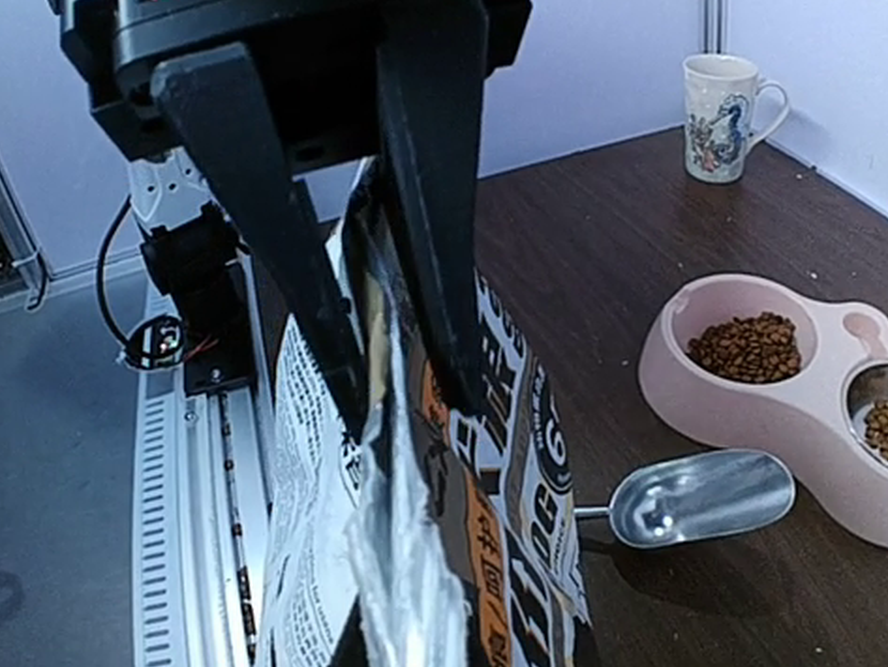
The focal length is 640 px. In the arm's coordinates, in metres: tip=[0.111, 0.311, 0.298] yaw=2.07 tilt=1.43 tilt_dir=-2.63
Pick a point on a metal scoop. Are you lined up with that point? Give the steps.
Metal scoop: at (734, 491)
Where the gripper would land, going straight down: (410, 594)
Error right in the image ≈ 0.166 m
Error up in the image ≈ 0.157 m
Image right, in the arm's axes = (cos(yaw), sin(yaw)) = (cos(2.07), sin(2.07)) = (-0.479, 0.878)
Image up, in the arm's axes = (-sin(yaw), cos(yaw)) = (-0.878, -0.479)
Move = error right · image right + error up · image up = 0.166 · (-0.479, 0.878) + 0.157 · (-0.878, -0.479) = (-0.217, 0.071) m
Goal = tip + move = (0.111, 0.311) + (-0.217, 0.071) = (-0.106, 0.382) m
Distance to move = √((-0.217)² + 0.071²) = 0.228 m
Lined up (within 0.02 m)? 0.228 ≥ 0.02, so no
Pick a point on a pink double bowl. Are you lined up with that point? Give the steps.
Pink double bowl: at (806, 418)
Where the gripper would land, going straight down: (410, 594)
Error right in the image ≈ 0.242 m
Error up in the image ≈ 0.201 m
Image right, in the arm's axes = (cos(yaw), sin(yaw)) = (cos(2.07), sin(2.07)) = (-0.479, 0.878)
Image up, in the arm's axes = (-sin(yaw), cos(yaw)) = (-0.878, -0.479)
Move = error right · image right + error up · image up = 0.242 · (-0.479, 0.878) + 0.201 · (-0.878, -0.479) = (-0.292, 0.116) m
Goal = tip + move = (0.111, 0.311) + (-0.292, 0.116) = (-0.181, 0.427) m
Distance to move = √((-0.292)² + 0.116²) = 0.314 m
Lined up (within 0.02 m)? 0.314 ≥ 0.02, so no
